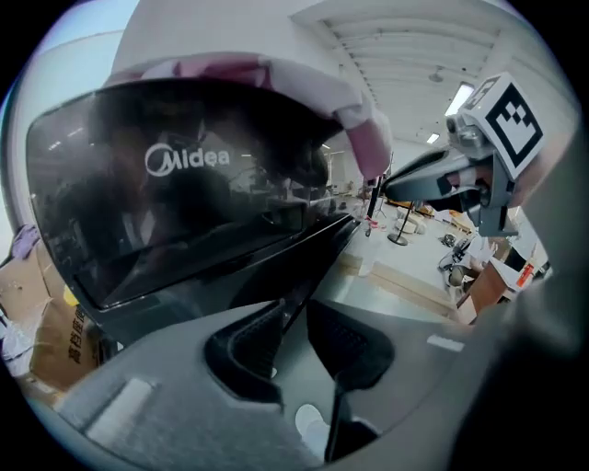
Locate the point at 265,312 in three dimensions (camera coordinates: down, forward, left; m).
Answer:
(0.051, 0.082, 0.018)

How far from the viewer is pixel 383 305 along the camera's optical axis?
94.9 cm

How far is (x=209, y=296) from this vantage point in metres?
0.104

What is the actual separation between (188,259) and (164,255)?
0.018 meters

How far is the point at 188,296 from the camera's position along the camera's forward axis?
0.308 ft

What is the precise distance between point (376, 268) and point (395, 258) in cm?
63.4

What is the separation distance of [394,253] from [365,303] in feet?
4.339

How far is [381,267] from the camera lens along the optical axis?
140.3 centimetres

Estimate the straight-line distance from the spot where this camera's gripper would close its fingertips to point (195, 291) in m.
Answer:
0.090

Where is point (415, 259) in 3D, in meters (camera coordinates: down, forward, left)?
(0.399, 1.689, -1.856)

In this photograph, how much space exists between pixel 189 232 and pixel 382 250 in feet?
7.521

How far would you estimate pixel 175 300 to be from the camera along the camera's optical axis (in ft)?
0.283

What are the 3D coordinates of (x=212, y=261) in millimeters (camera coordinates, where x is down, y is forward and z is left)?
(23, 101, 65)

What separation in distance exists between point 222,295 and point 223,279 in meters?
0.017

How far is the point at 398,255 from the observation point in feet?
5.870

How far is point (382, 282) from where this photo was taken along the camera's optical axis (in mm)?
1180

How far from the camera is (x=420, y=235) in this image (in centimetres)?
246.8

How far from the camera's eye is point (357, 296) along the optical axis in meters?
1.006

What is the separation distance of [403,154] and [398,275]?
14.439 feet
